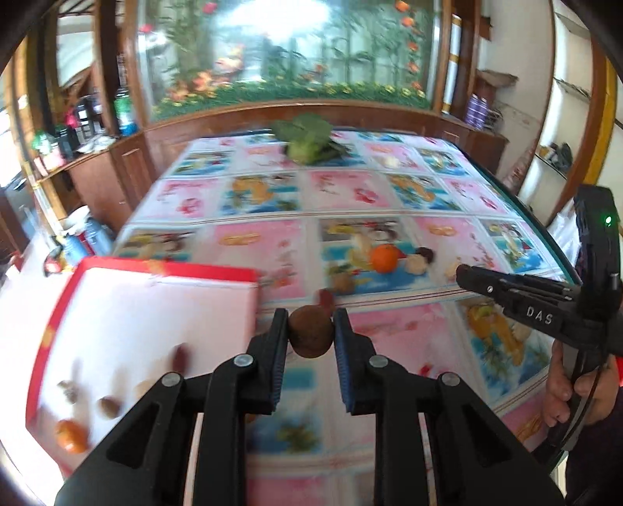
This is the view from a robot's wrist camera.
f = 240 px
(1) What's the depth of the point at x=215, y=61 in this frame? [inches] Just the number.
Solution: 34.1
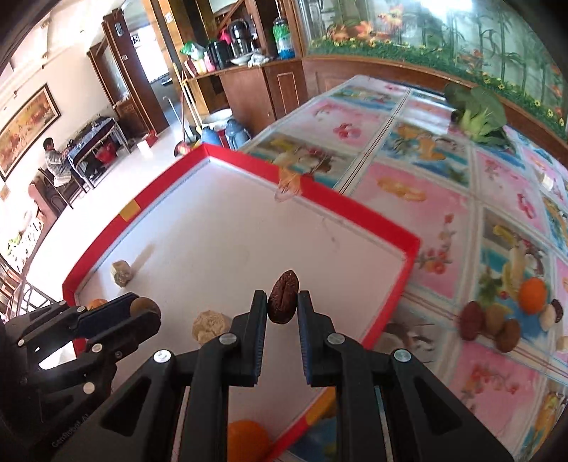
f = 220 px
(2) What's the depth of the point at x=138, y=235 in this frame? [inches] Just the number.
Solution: 8.2
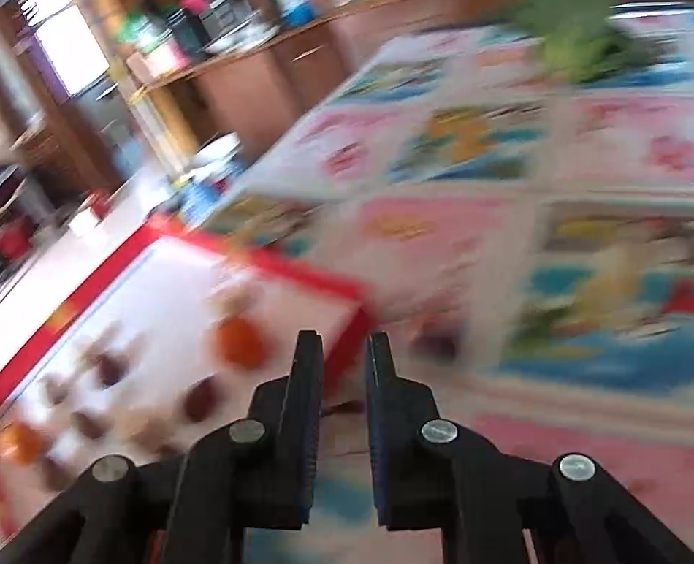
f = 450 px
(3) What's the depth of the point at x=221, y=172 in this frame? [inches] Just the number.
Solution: 68.7
